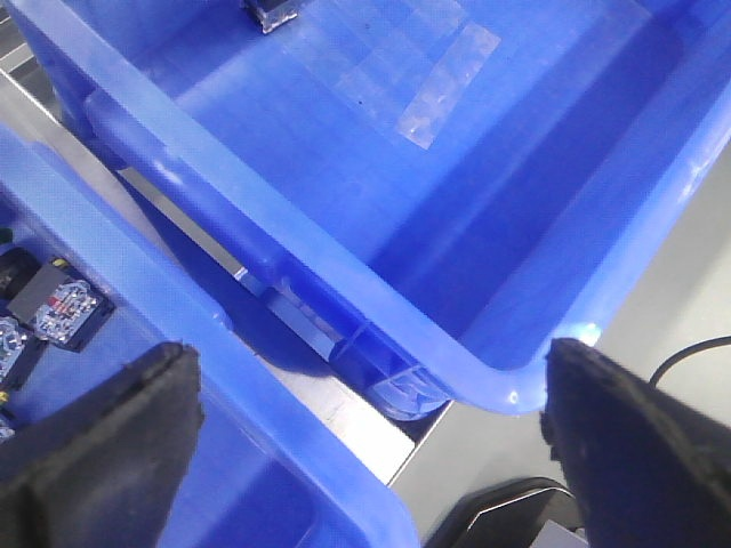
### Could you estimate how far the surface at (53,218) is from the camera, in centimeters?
19.8 cm

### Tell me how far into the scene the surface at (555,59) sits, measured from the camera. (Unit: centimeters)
46.4 cm

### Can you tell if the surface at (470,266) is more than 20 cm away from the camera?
yes

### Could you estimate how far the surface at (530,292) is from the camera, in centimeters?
29.5 cm

